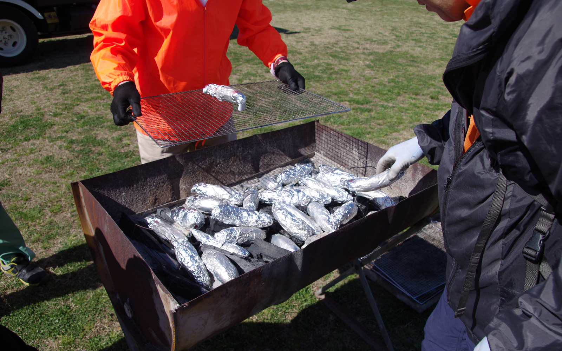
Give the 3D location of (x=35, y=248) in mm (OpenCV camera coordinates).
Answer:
(-2078, 620, 2922)

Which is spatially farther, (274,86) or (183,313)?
(274,86)

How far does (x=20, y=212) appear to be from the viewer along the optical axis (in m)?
3.26

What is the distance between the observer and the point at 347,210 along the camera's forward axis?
211cm

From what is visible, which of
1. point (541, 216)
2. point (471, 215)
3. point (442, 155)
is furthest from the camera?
point (442, 155)

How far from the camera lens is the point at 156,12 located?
1.95m

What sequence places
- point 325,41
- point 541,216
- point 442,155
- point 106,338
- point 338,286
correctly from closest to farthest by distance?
point 541,216 → point 442,155 → point 106,338 → point 338,286 → point 325,41

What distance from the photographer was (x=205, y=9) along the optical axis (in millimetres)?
2037

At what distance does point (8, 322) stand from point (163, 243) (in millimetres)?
1405

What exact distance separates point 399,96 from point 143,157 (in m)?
5.43

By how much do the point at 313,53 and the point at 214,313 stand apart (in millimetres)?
8741

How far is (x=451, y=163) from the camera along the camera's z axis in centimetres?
123

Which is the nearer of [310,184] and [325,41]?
[310,184]

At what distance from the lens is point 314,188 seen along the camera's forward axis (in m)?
2.46

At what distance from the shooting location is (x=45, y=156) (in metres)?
4.18

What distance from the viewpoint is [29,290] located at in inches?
102

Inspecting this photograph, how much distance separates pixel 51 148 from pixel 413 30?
1197 cm

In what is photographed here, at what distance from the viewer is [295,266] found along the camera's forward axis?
149cm

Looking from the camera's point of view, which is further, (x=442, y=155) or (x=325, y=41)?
(x=325, y=41)

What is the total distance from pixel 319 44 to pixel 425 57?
2.93 meters

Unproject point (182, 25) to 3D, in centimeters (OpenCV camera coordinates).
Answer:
(-57, -87, 199)

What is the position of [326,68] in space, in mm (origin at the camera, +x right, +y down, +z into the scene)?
(1062, -2498, 8055)

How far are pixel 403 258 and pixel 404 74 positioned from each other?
6077mm
